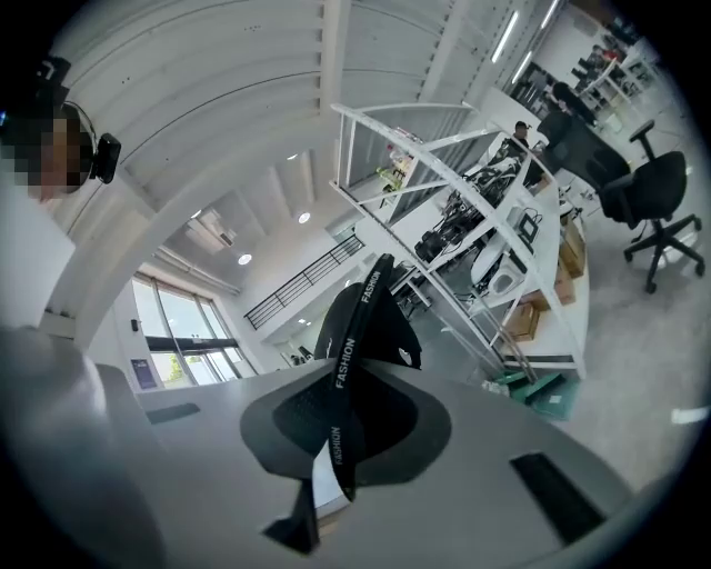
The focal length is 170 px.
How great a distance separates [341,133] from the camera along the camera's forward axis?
30.78 inches

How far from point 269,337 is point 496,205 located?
24.885 feet

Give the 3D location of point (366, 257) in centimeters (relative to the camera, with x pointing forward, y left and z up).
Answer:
(752.6, -68.7, 93.9)

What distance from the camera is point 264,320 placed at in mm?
6383

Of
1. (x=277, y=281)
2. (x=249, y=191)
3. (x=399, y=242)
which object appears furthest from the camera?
(x=277, y=281)

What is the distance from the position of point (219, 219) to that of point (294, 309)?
4.240 m

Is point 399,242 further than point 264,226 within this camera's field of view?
No

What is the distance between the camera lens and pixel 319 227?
7.816m

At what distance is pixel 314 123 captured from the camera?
4.506 feet

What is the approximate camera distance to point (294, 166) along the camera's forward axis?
5549mm

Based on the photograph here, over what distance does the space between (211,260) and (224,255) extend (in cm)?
65.1

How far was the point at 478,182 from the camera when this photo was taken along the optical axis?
655 millimetres

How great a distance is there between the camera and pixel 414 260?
1.038 m

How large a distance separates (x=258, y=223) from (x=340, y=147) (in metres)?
6.789

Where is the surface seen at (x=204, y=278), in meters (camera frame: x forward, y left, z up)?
(4.510, 4.792, -0.015)

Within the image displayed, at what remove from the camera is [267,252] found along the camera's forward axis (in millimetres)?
7109

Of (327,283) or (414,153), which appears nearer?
(414,153)
